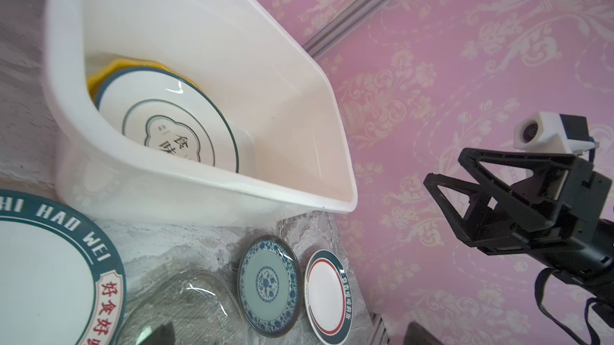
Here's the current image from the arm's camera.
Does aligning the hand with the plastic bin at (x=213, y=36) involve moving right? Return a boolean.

false

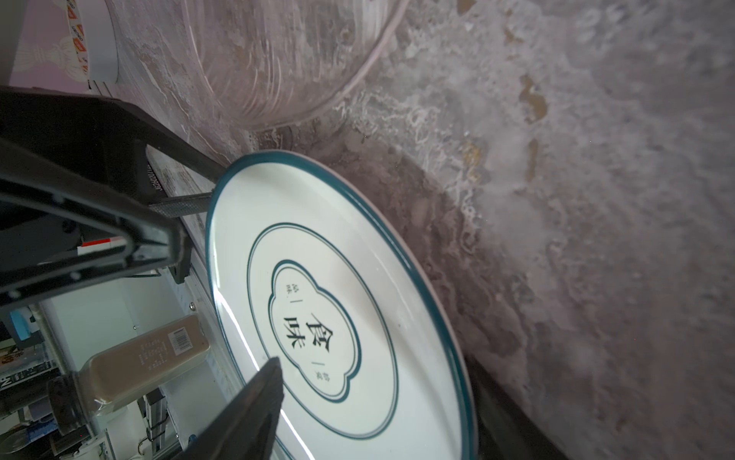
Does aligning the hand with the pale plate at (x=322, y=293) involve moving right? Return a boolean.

false

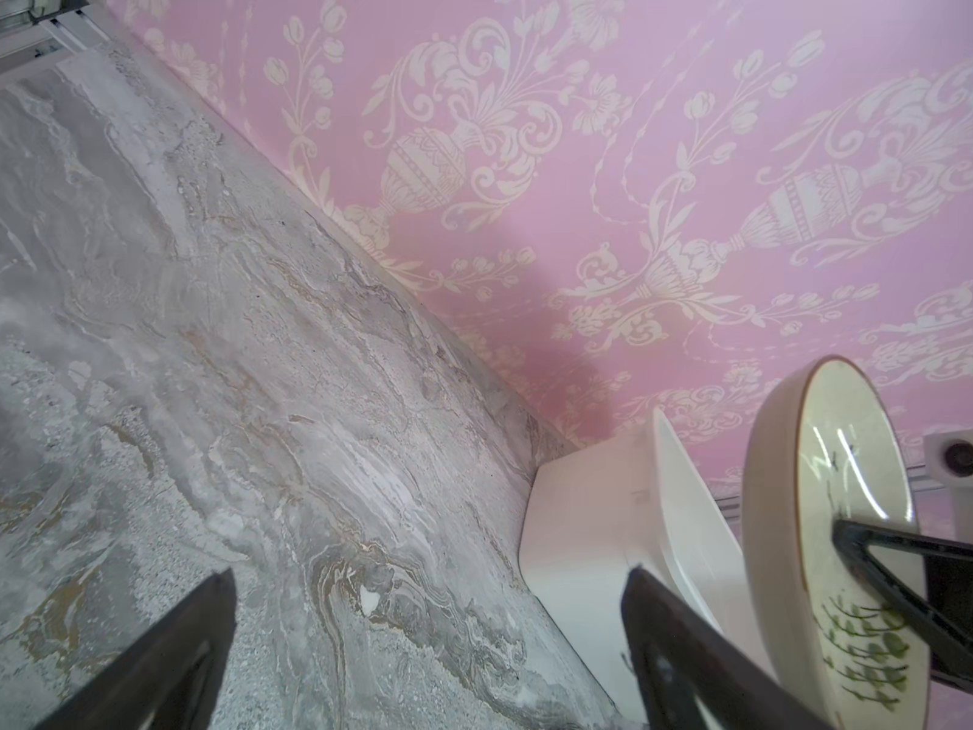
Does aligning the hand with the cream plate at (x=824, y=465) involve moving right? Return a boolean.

true

